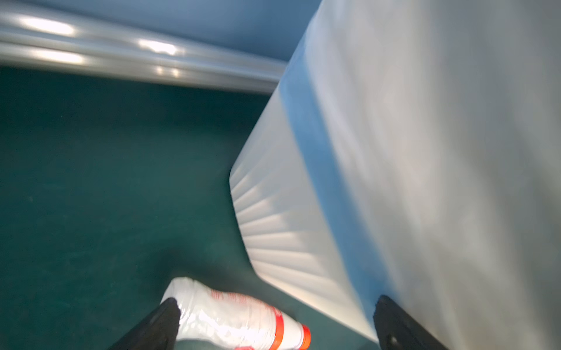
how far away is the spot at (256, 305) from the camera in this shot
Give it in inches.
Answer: 9.9
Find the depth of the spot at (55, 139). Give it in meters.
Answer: 0.218
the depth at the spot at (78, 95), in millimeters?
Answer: 235
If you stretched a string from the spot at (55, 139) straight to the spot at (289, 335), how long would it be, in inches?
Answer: 14.0
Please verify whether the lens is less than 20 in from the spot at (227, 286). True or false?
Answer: True.
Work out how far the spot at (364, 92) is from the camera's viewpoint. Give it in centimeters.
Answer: 8.8
